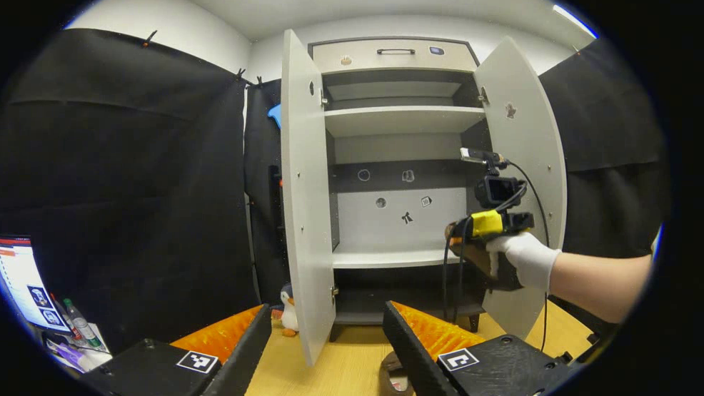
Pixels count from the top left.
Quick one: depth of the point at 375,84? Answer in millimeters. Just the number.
684
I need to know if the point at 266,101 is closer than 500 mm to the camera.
No
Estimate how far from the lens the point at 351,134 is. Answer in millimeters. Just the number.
825
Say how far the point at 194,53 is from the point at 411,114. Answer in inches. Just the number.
60.1
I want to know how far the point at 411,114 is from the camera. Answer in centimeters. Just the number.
60.6
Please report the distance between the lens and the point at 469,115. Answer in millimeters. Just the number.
588
